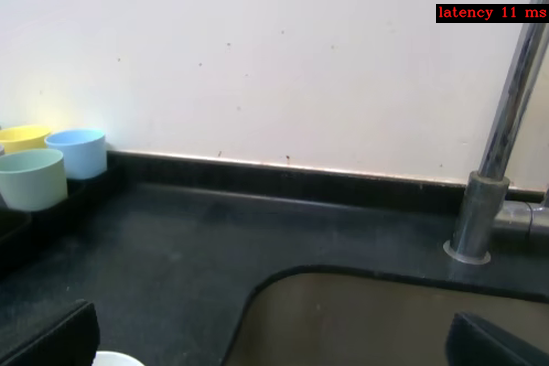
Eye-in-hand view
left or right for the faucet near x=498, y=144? My answer: right.
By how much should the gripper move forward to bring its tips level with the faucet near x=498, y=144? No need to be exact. The faucet near x=498, y=144: 252 millimetres.
